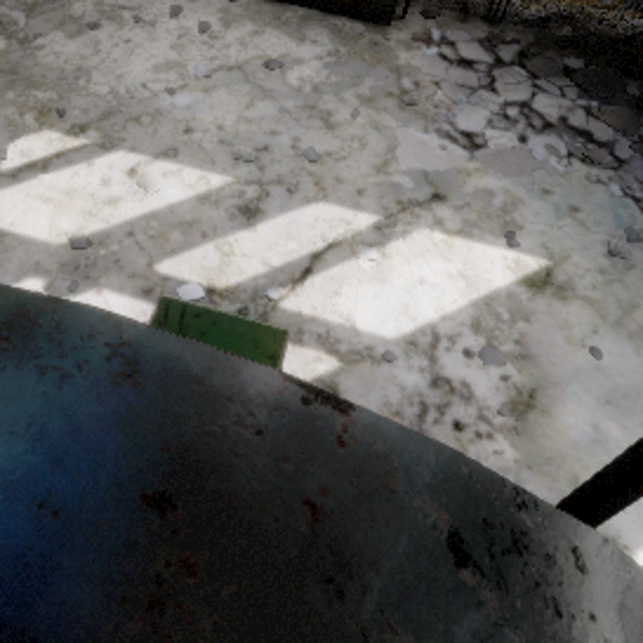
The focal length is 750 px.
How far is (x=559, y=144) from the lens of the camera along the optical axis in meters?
7.00

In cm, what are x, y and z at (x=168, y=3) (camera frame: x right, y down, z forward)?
(-158, -330, 721)

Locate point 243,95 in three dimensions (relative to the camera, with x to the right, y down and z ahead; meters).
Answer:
(-0.73, -2.12, 6.73)

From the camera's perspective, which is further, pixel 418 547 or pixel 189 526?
pixel 418 547

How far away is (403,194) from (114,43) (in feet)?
10.4

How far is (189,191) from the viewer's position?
6.09 metres

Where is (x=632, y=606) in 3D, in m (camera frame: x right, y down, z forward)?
(0.57, 0.51, 1.65)

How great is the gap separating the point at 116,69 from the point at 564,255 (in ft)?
14.0

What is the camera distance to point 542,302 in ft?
20.1

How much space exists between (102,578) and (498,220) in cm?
575

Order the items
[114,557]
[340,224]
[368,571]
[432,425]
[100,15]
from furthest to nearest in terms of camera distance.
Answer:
[100,15], [340,224], [432,425], [368,571], [114,557]

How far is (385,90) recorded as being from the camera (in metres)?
7.03

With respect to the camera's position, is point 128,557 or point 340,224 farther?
point 340,224

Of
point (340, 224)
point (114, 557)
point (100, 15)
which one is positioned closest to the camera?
point (114, 557)

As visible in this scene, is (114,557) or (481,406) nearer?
(114,557)

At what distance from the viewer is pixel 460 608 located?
1.36 meters

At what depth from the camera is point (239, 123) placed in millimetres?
6548

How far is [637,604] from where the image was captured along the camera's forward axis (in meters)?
1.66

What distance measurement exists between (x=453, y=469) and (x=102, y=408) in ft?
2.05

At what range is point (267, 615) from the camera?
1202 mm

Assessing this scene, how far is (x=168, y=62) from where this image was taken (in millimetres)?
6792

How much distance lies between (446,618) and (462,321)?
4.70 m

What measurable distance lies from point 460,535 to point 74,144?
561 cm
